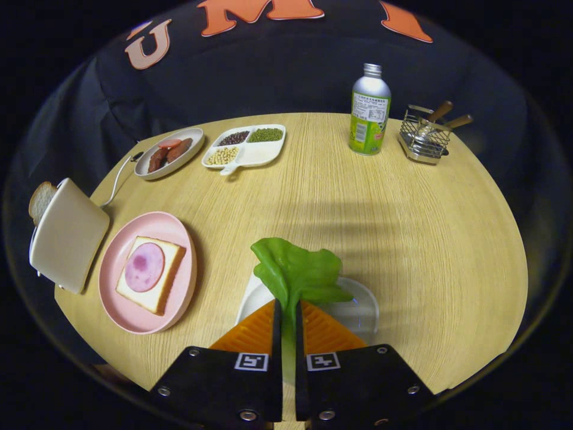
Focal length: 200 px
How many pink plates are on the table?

One.

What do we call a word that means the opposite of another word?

A word that means the opposite of another is called an antonym.

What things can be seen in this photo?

A table, toaster, bread, pink slice of meat, plates, lettuce leaf, divided dish of beans, bottle, wire basket with wooden-handled utensils, and gripper.

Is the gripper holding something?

Yes, it is.

What depth would a depth sensor at the camera report for the white tray at (360, 310) (cm)?

16.0 centimeters.

